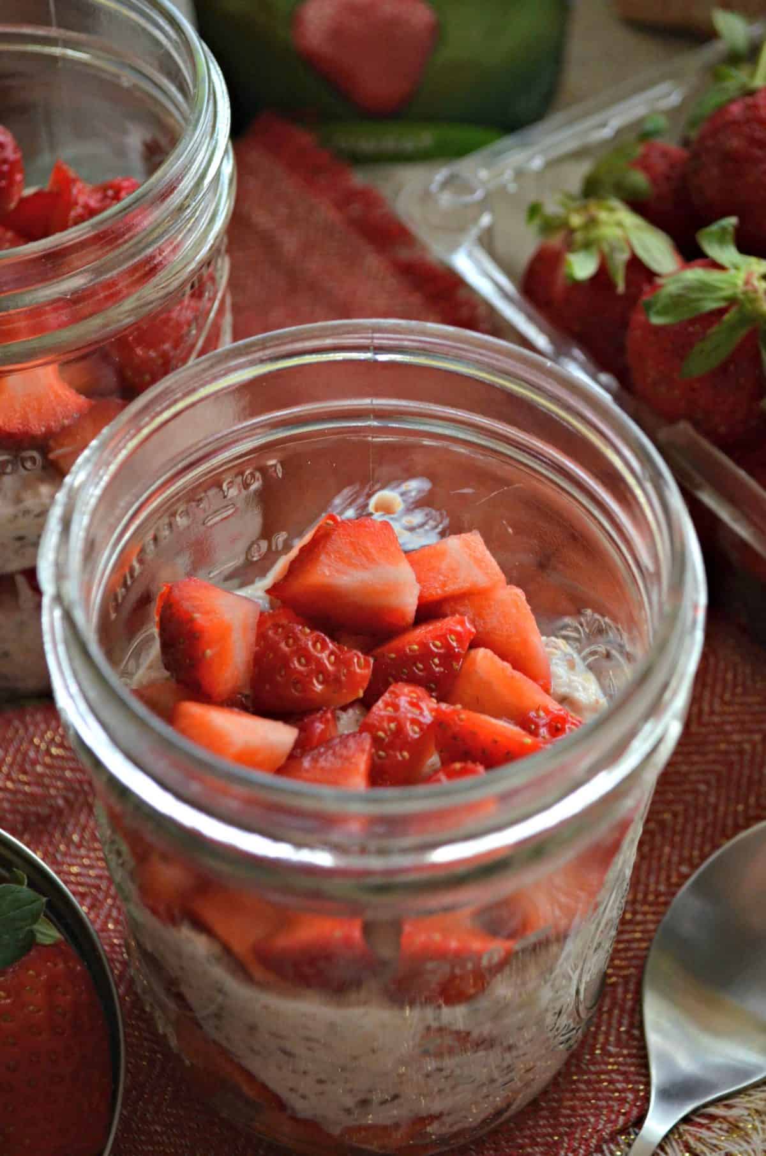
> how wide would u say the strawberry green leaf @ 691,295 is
0.8 cm
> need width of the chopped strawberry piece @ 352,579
1.7 cm
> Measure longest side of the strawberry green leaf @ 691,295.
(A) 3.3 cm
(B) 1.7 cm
(B)
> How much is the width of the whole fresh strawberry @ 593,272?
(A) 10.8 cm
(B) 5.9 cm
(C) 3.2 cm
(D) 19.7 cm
(C)
